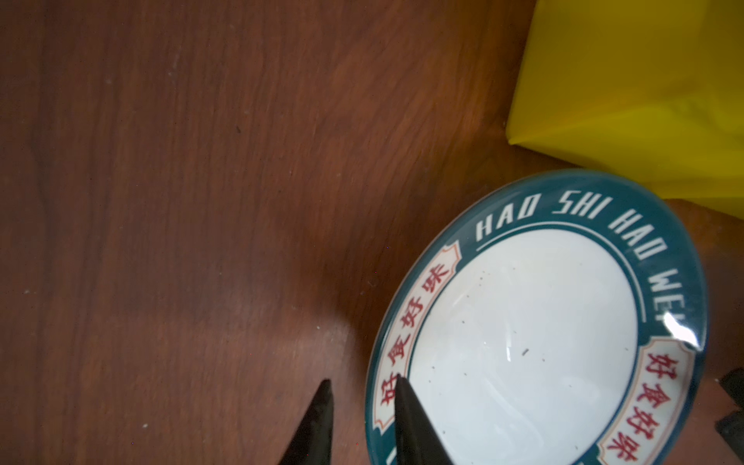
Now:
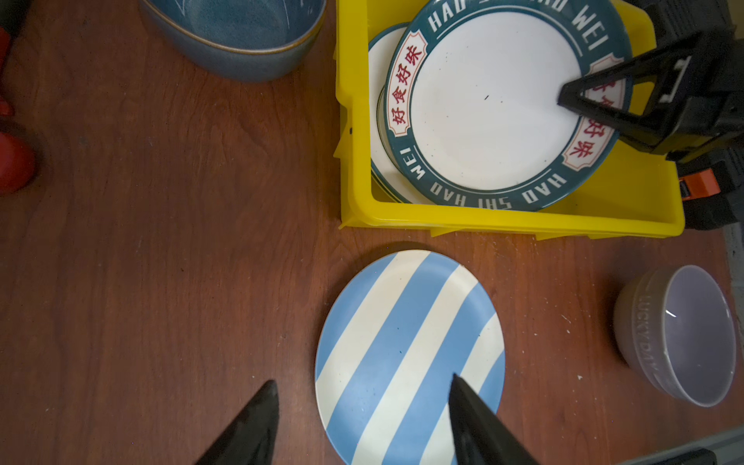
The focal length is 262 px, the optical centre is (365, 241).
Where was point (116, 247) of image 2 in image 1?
[136, 55]
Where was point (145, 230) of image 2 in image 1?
[187, 38]
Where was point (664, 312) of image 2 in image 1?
out of view
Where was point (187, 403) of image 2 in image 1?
[222, 339]
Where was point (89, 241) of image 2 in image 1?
[92, 32]
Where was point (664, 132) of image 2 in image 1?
moved
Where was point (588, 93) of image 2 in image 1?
moved
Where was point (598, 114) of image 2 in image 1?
moved
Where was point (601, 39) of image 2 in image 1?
moved
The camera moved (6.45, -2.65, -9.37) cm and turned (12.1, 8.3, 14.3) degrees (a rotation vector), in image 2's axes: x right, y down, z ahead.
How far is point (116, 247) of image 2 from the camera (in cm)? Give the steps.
In image 1: (136, 55)
Lens distortion: small, but non-square pixels can throw off triangulation
Estimated depth ≈ 19.9 cm
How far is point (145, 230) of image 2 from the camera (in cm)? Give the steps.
In image 1: (187, 38)
Lens distortion: small, but non-square pixels can throw off triangulation
Estimated depth ≈ 20.7 cm
